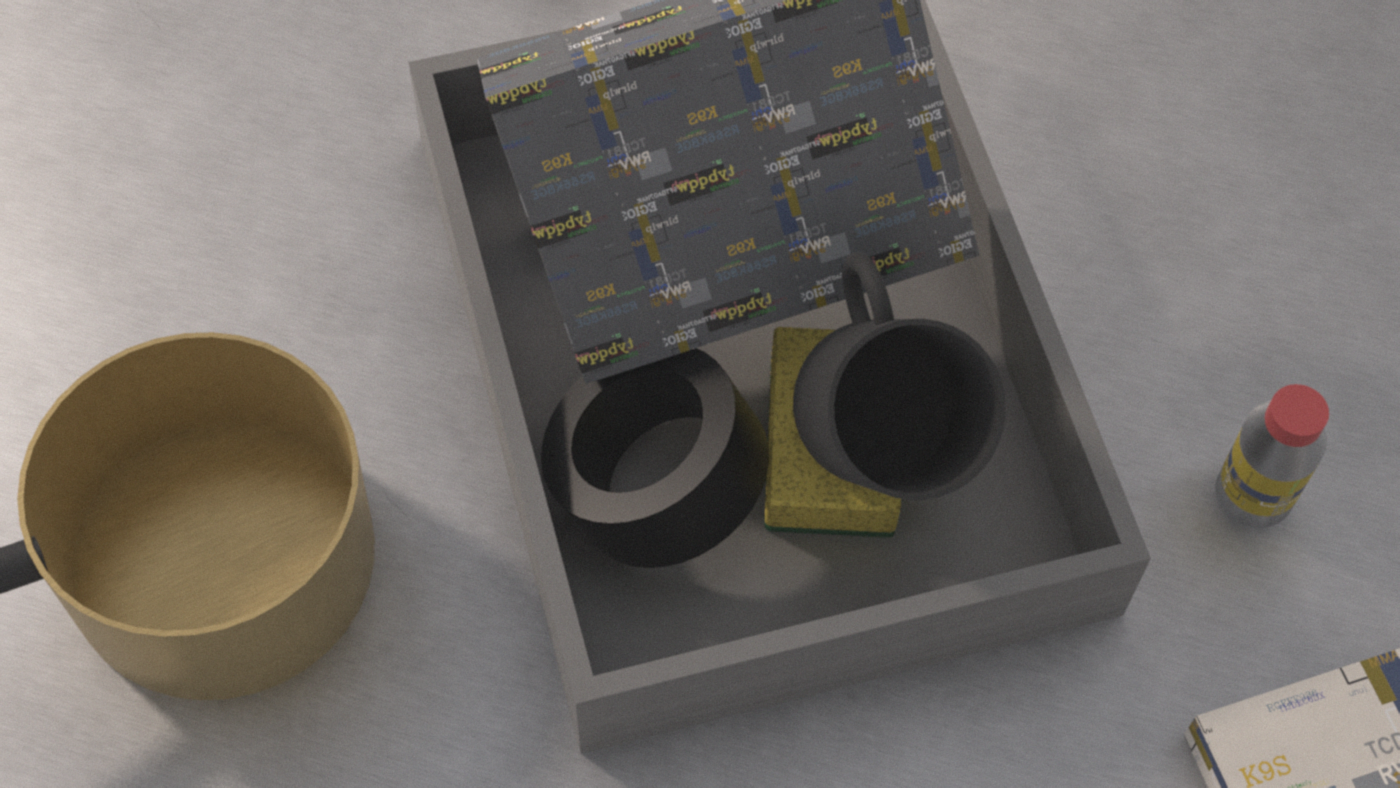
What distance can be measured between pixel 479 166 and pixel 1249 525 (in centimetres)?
49.0

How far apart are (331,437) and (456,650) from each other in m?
0.133

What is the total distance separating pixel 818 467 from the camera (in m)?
1.173

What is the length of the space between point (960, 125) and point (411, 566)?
0.393 metres

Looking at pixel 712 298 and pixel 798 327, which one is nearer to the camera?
pixel 712 298

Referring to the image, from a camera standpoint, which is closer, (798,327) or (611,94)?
(611,94)

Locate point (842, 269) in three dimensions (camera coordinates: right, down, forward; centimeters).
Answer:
(7.3, -6.4, 112.7)

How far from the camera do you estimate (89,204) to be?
4.236ft

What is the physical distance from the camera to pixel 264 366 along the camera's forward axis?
1.157 metres

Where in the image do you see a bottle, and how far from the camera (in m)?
(1274, 457), 1.141 m

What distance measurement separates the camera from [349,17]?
135.9 cm

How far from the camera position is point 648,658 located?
1.159 metres

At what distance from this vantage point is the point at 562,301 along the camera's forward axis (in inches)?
44.62

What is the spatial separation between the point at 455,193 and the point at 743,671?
31.6 cm

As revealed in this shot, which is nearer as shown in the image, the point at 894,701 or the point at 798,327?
the point at 894,701

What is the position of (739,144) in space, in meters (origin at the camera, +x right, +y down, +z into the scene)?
(0.020, -0.126, 1.109)

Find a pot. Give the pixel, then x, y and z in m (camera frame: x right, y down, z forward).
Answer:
(198, 515), at (-0.273, 0.066, 1.193)

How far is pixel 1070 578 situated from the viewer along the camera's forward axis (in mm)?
1106

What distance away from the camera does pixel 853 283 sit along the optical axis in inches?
44.44
